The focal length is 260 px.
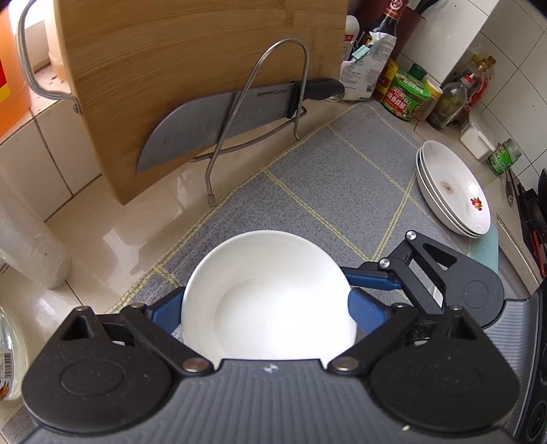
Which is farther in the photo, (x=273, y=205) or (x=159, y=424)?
(x=273, y=205)

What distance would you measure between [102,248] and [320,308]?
193 mm

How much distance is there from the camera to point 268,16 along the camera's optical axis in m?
0.168

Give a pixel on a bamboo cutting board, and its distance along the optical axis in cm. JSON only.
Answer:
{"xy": [188, 51], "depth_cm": 13.6}

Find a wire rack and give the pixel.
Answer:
(274,99)

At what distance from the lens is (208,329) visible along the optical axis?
0.141 metres

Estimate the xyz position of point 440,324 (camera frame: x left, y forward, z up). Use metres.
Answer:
(-0.066, 0.077, -0.037)

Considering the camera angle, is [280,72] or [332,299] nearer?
[332,299]

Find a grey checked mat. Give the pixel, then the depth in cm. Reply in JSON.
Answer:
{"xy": [328, 171], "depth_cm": 31.3}

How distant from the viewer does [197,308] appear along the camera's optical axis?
0.137m

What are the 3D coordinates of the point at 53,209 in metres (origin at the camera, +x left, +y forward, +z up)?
(0.222, 0.189, 0.020)

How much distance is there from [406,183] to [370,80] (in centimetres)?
21.1

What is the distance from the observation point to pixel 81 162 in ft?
0.633

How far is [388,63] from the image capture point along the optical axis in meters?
0.390

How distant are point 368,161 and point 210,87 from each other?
0.260 m

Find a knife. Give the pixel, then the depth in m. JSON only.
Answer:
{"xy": [222, 116], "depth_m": 0.190}

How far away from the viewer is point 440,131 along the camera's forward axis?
1.716 ft

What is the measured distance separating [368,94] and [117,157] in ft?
1.473

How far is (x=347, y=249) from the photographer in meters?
0.265

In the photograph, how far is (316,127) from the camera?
1.149 feet

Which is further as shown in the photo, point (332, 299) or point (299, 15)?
point (299, 15)
